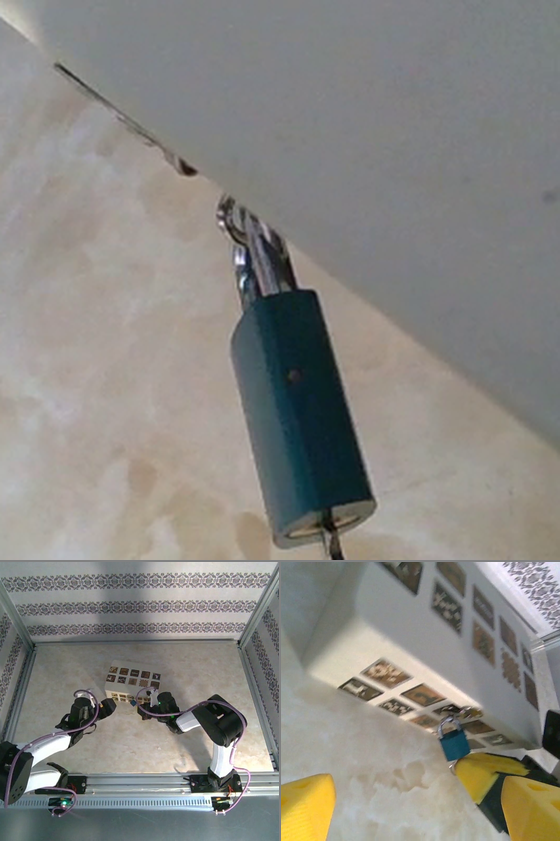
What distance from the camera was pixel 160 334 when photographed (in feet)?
0.627

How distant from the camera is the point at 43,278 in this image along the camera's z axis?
0.238 metres

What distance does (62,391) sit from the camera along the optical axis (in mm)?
207

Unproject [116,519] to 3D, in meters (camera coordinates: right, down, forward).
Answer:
(-0.034, 0.050, 0.173)

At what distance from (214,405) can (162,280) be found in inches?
1.70

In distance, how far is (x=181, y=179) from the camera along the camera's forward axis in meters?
0.215

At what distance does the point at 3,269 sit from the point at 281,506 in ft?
0.633

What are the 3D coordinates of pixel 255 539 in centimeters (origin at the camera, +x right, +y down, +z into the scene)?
(-0.4, 4.6, 14.7)

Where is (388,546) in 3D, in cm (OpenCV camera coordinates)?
(1.7, 4.2, 12.9)

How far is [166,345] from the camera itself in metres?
0.188

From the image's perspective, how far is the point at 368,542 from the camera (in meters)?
0.132

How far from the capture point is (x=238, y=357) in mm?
94

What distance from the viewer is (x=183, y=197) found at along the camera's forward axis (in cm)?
21.0

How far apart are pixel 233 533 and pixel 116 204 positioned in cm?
11.0

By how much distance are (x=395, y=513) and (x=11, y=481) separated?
11.2cm

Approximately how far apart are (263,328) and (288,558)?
66 millimetres

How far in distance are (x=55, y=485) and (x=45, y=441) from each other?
0.047 feet

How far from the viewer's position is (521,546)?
0.115 m
